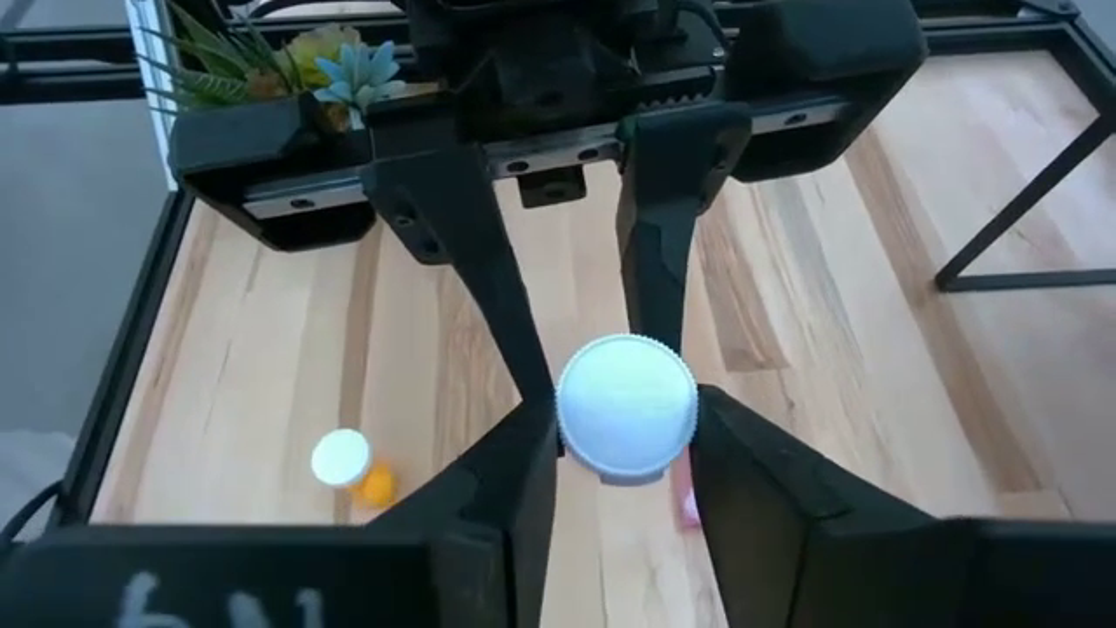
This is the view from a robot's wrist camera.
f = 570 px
Quick one: the cap seen at (625, 395) or the small orange bottle seen at (346, 470), which is farther out from the camera? Answer in JSON.
=> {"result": "small orange bottle"}
need width of the small orange bottle seen at (346, 470)
I need it in centimeters. Answer in JSON.
=> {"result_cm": 2.2}
Does the cap seen at (625, 395) measure wider than 4 cm across? Answer in JSON.
=> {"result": false}
What is the direct line distance between the cap seen at (625, 395) and the small orange bottle seen at (346, 470) (centimeters)? Answer in JSON.
=> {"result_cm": 20.0}
